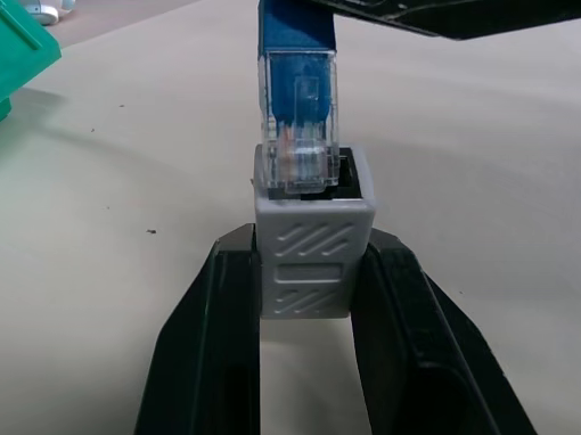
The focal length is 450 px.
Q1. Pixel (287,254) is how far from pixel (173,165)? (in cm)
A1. 10.6 cm

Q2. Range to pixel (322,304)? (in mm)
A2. 93 mm

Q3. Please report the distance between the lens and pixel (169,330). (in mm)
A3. 66 mm

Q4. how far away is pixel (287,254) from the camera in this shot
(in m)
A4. 0.082 m

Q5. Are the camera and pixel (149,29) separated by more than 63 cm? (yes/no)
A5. no

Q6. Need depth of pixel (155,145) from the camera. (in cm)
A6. 18.8 cm

